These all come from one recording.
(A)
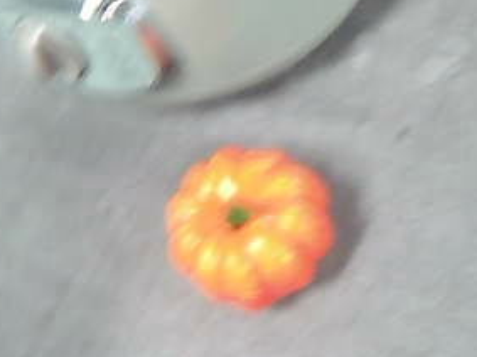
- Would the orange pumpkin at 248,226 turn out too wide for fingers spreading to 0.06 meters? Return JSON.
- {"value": true}
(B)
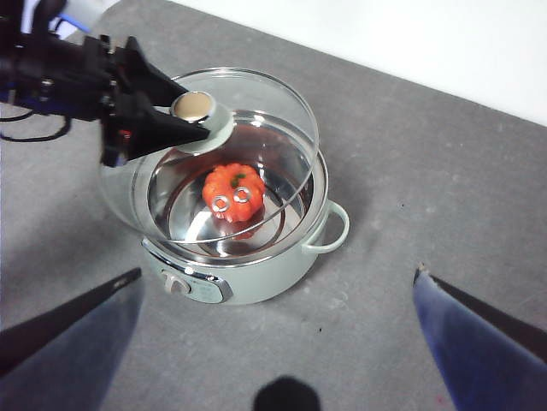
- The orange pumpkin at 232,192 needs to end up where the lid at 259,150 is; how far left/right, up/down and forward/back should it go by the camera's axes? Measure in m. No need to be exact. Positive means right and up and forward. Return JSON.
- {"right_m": 0.03, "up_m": 0.06, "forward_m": 0.04}
